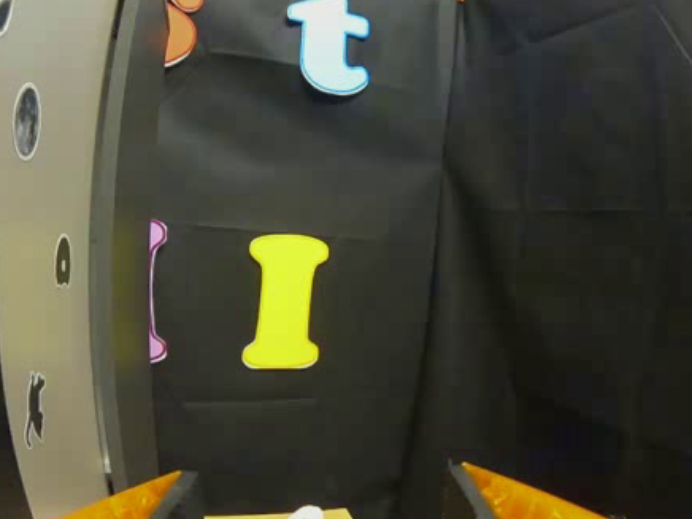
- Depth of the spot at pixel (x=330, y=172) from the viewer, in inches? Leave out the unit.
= 43.3
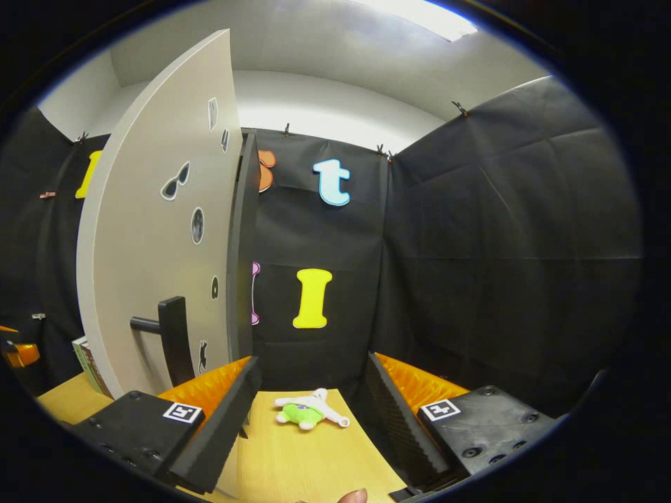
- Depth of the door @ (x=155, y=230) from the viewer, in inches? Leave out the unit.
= 5.0
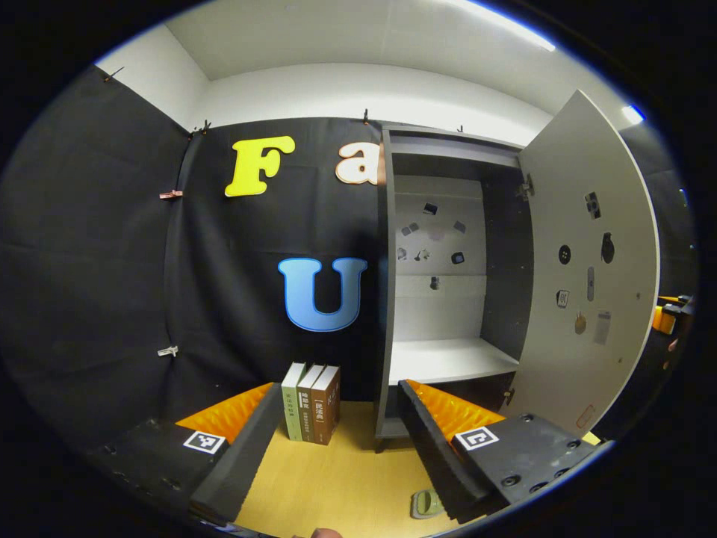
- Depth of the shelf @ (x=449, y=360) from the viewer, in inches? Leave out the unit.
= 22.4
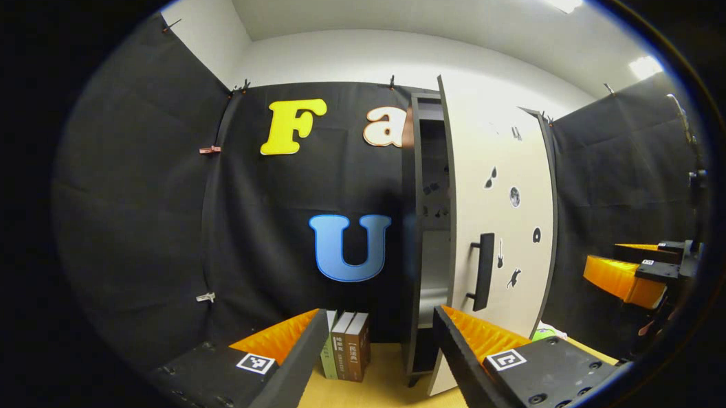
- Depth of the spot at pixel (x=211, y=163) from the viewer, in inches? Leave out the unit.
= 30.9
